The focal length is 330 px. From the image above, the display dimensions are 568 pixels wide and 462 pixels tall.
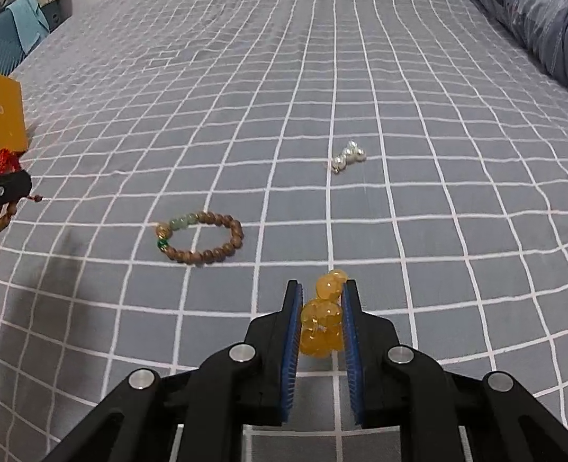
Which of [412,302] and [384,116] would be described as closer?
[412,302]

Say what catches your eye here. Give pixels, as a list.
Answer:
- yellow amber bead bracelet [323,318]

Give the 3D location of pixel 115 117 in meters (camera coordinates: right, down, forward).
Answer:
(-0.245, -0.155, 0.400)

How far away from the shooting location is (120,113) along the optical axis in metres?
0.406

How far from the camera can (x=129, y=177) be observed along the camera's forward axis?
0.304m

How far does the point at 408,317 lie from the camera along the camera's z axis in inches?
7.51

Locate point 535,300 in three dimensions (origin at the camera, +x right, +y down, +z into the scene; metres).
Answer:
(0.178, 0.054, 0.179)

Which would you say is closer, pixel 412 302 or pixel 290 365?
pixel 290 365

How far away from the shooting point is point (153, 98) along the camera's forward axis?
0.422 meters

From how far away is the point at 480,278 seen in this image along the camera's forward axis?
19.7 cm

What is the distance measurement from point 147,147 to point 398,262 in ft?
0.946

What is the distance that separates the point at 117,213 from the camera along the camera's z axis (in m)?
0.270

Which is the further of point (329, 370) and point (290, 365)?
point (329, 370)

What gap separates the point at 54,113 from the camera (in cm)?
45.9

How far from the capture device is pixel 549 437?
0.125 ft

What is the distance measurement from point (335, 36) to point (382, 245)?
0.477 m

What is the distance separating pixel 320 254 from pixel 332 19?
59.6 centimetres

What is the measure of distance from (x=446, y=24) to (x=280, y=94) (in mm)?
495
